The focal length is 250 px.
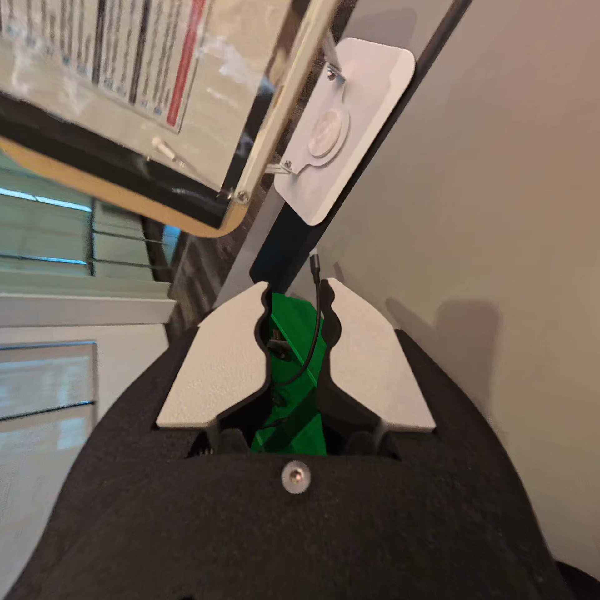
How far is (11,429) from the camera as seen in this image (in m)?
1.990

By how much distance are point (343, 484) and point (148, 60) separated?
313mm

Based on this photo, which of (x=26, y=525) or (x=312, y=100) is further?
(x=26, y=525)

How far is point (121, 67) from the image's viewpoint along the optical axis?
208mm

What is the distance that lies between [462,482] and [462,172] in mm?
280

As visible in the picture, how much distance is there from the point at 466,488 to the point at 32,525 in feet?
9.521

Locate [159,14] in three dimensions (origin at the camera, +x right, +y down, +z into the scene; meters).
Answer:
(-0.108, -0.220, 0.194)

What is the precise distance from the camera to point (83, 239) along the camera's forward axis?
3847 millimetres

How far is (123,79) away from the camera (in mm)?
213

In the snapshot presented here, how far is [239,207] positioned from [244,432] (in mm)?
275

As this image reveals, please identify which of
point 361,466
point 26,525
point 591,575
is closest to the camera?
point 361,466

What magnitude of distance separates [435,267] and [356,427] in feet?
0.783

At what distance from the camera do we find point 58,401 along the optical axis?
2.259 m

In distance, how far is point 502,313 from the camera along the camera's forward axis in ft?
0.717

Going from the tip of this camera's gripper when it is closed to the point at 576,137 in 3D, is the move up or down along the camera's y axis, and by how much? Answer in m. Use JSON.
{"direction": "up", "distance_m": 0.115}

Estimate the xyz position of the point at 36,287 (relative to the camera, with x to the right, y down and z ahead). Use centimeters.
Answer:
(-270.3, -12.7, 258.1)

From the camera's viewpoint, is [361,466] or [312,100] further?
[312,100]

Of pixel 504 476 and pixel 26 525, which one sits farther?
pixel 26 525

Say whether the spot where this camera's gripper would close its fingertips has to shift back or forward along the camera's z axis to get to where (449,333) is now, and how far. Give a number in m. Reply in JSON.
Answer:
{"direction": "forward", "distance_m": 0.104}

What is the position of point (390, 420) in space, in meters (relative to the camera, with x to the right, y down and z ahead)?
(0.023, 0.030, 0.063)

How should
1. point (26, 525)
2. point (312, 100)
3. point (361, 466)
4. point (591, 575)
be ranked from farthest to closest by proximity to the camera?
point (26, 525)
point (312, 100)
point (591, 575)
point (361, 466)

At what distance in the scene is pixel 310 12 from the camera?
20.1cm

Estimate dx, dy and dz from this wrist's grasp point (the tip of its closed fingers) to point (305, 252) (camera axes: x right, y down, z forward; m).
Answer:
(0.010, -0.066, 0.256)

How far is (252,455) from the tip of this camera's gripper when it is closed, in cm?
10.0

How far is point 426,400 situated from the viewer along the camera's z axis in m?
0.068

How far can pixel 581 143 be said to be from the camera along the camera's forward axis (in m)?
0.188

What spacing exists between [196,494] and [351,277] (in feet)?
1.015
